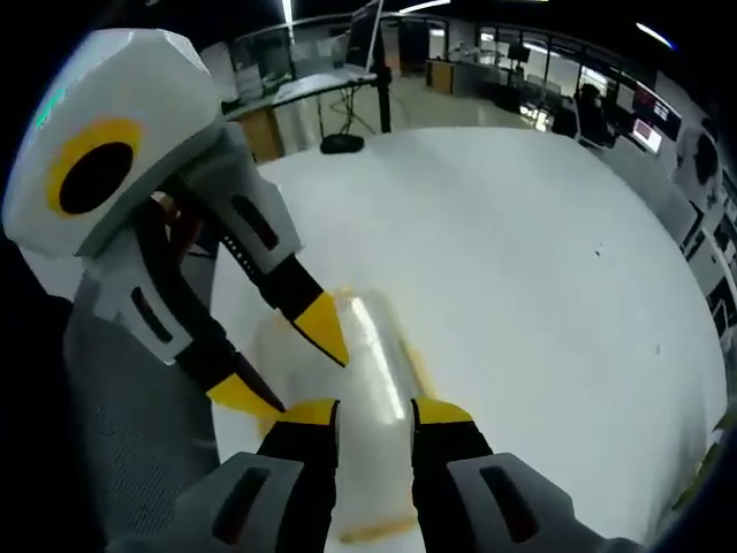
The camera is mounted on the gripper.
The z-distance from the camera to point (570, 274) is 26.0 cm.
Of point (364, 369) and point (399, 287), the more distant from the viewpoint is point (399, 287).
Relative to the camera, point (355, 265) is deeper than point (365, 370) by 7.1 cm.
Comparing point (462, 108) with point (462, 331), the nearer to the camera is point (462, 331).
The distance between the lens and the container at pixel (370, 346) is 23.5 cm.
